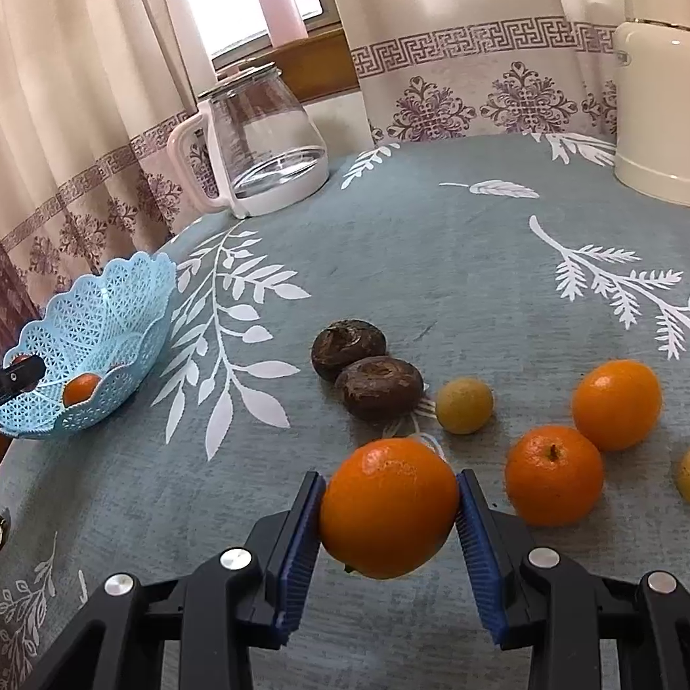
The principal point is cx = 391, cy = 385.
Estimate where the cream flask is relative to the camera in 3D, returning x, y, z in centimeters with axes x right, y up, z backward. Answer: (25.4, 25.8, -22.3)
